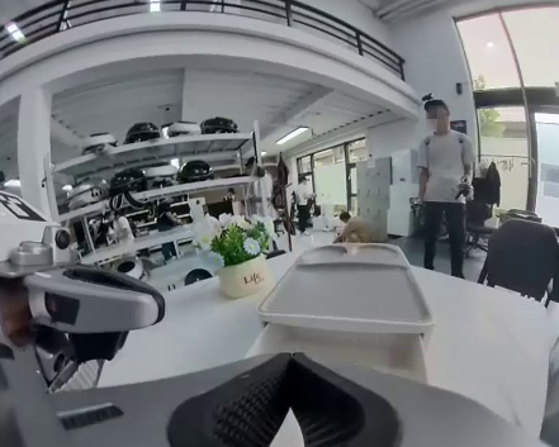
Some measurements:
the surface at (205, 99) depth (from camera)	2.78 m
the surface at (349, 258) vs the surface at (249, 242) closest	the surface at (349, 258)
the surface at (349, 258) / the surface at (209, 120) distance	2.07 m
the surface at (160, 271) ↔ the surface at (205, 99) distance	2.63 m
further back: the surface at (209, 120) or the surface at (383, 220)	the surface at (383, 220)
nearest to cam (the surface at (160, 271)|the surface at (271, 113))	the surface at (160, 271)
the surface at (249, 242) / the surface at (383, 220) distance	4.01 m
